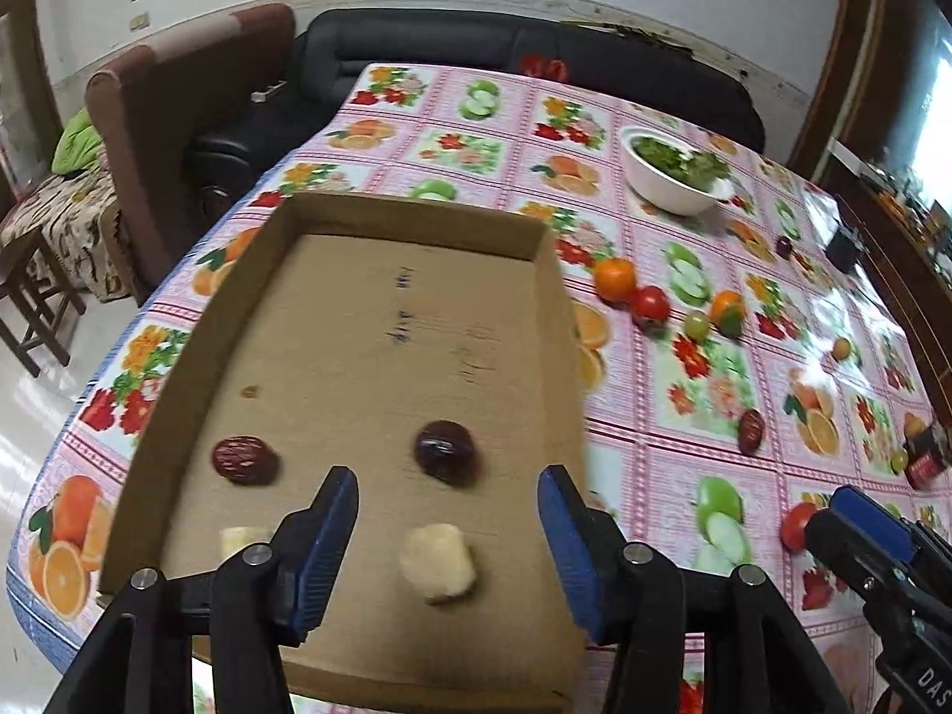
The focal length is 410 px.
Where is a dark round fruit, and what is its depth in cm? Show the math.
Pixel: (444, 453)
Opposite edges: (416, 437), (474, 463)
Apparent span = sqrt((474 - 416)^2 + (463 - 437)^2) = 64 px
Actual span: about 3.0 cm
Depth = focal length * actual span / apparent span = 410 * 3.0 / 64 = 19.2 cm
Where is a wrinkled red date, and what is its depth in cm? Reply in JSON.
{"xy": [244, 459], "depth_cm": 17.7}
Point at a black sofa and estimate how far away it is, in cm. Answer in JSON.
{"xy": [423, 40], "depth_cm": 111.1}
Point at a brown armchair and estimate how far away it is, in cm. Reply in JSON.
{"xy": [155, 107], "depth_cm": 78.8}
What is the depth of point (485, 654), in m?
0.149
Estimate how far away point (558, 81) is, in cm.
105.3
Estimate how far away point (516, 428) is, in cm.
21.9
